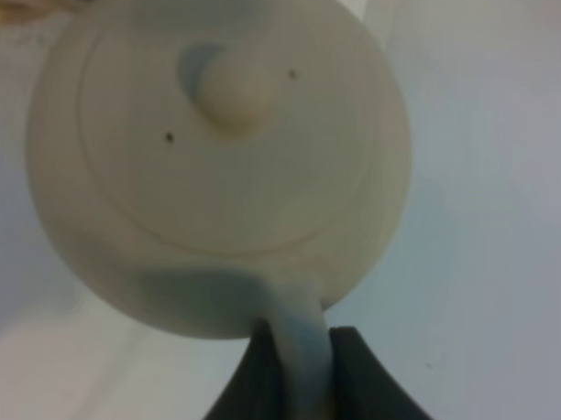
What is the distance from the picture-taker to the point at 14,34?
0.179 meters

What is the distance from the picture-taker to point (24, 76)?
0.187 meters

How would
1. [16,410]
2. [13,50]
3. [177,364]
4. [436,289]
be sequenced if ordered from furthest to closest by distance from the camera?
[436,289] → [177,364] → [16,410] → [13,50]

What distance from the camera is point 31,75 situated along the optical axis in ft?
0.622

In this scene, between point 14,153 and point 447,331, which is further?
point 447,331

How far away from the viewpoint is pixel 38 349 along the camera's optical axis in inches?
9.03

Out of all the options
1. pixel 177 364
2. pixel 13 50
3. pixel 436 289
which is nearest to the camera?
pixel 13 50

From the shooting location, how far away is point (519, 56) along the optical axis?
35.9cm

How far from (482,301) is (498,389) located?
0.236ft

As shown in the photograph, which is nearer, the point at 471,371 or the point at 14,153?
the point at 14,153

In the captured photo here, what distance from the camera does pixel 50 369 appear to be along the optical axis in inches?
9.43

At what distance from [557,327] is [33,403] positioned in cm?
35.0

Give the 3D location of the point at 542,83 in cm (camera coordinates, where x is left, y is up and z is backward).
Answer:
(-16.8, 8.1, -36.4)

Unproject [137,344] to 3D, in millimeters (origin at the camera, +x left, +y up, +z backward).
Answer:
(74, -70, -291)

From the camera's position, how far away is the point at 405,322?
1.321 feet

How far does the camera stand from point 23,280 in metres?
0.212

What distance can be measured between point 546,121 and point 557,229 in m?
0.076

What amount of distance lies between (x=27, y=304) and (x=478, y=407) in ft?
1.119

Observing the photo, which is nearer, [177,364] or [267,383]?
[267,383]

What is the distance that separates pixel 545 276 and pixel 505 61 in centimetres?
15.4

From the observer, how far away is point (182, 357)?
335 mm

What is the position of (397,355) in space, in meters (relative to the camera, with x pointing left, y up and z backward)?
(-0.086, -0.107, -0.412)

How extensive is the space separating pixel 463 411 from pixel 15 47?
391mm
